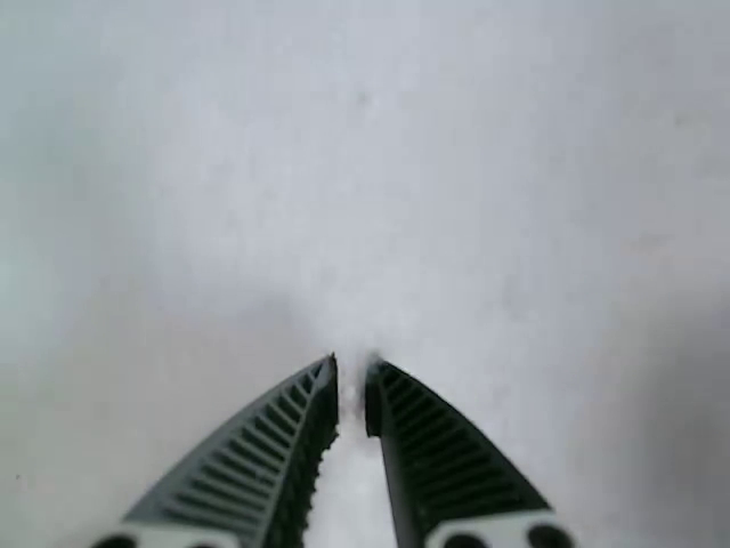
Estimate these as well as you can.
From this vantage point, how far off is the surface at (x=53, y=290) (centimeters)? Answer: 16.6 cm
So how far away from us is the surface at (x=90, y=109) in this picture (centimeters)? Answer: 18.0 cm
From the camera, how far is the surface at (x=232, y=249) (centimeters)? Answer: 16.7 cm
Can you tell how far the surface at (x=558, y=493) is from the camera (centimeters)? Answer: 14.9 cm
